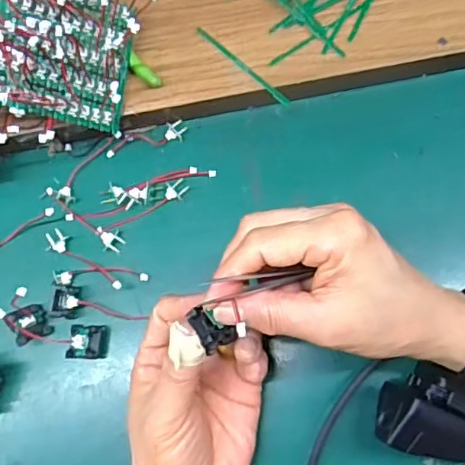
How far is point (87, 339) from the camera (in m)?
0.347
